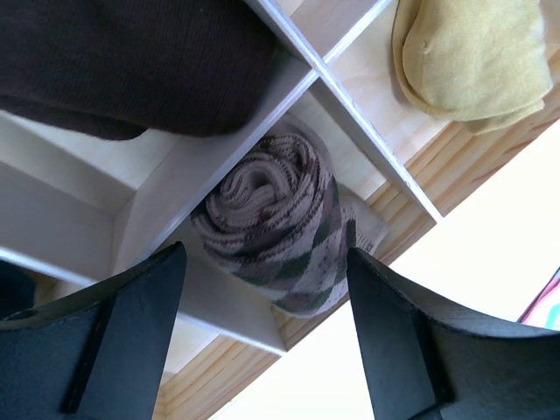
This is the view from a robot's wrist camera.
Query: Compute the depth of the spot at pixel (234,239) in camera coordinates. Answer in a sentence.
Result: The depth of the spot at pixel (234,239) is 11 cm.
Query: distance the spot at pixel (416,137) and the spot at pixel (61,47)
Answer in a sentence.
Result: The straight-line distance between the spot at pixel (416,137) and the spot at pixel (61,47) is 17 cm.
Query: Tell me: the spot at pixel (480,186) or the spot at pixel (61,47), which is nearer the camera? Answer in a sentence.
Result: Of the spot at pixel (61,47) and the spot at pixel (480,186), the one nearer the lens is the spot at pixel (61,47).
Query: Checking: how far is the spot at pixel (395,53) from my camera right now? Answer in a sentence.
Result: From where the picture was taken, the spot at pixel (395,53) is about 16 cm away.
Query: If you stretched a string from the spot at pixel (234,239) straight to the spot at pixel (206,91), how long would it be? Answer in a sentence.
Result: The spot at pixel (234,239) and the spot at pixel (206,91) are 5 cm apart.
